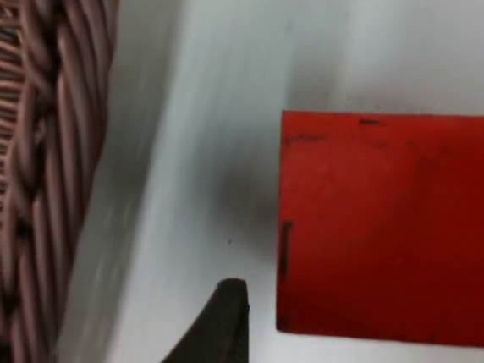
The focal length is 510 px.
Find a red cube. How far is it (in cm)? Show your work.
Pixel: (398, 228)
Edges: (391, 339), (401, 114)
Size in pixels = sqrt((401 - 391)^2 + (339 - 114)^2) = 225 px
Actual size ≈ 4.9 cm
Depth = focal length * actual size / size in pixels = 510 * 4.9 / 225 = 11.1 cm
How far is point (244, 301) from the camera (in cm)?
10.0
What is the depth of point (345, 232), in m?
0.11
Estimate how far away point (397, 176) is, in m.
0.11
